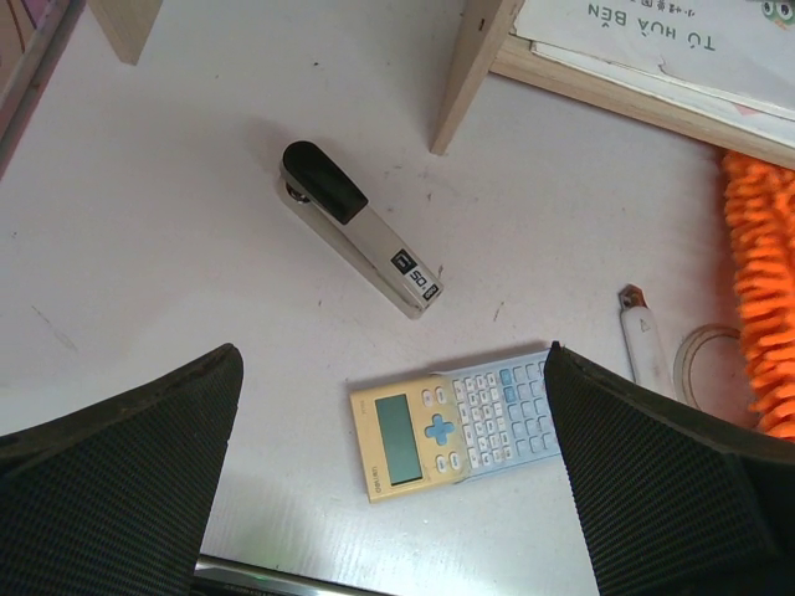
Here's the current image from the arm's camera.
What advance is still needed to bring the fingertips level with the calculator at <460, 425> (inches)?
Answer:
2.8 in
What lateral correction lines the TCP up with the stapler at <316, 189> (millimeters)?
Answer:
52 mm to the left
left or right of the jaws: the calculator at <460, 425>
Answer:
right
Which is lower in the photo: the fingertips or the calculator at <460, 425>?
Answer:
the calculator at <460, 425>
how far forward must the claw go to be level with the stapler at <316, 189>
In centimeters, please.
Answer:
18.3 cm
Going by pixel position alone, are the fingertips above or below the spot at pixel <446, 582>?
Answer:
above
